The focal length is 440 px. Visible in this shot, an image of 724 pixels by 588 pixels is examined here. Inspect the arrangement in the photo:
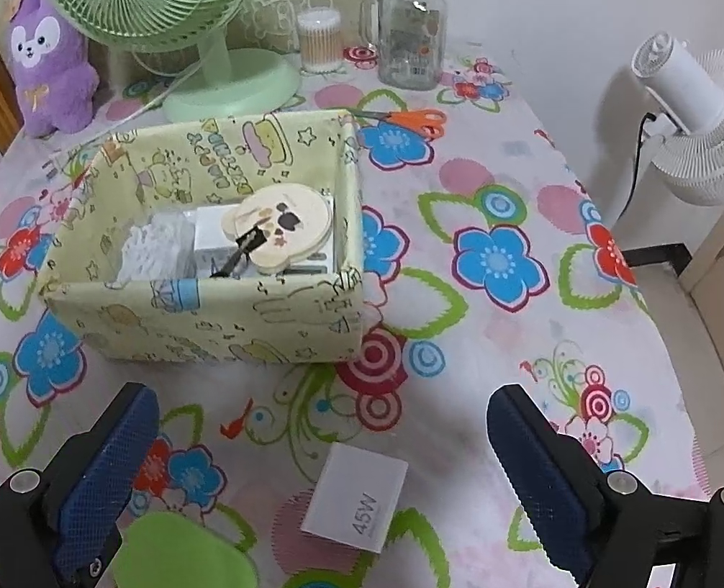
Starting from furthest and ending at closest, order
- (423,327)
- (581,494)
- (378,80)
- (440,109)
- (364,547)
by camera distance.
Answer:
(378,80), (440,109), (423,327), (364,547), (581,494)

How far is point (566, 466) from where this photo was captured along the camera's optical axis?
0.259 feet

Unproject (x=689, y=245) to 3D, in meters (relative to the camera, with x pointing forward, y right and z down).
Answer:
(1.173, 1.093, -0.140)

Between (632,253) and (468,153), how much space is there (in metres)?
1.064

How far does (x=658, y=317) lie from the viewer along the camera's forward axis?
1141 millimetres

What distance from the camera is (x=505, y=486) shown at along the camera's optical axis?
0.822 ft

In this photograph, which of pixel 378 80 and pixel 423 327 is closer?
pixel 423 327

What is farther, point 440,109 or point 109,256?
point 440,109

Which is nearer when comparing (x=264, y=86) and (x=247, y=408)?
(x=247, y=408)

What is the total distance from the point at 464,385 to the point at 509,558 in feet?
0.396

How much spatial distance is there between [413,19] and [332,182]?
0.229 metres

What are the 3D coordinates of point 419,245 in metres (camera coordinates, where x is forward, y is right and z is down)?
(0.355, 0.046, -0.039)

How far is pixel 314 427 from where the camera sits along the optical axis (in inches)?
10.76

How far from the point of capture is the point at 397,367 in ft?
0.975

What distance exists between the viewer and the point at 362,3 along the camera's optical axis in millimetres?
511

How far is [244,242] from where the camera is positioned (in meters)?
0.302

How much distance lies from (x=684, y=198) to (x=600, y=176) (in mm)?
297

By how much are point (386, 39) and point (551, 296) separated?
13.02 inches

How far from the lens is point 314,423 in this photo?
27.5 centimetres

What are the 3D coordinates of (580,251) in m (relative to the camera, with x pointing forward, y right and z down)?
(0.351, 0.190, -0.034)

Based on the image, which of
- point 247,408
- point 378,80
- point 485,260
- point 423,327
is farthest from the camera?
point 378,80

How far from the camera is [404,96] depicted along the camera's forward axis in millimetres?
480

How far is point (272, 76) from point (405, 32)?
167 millimetres
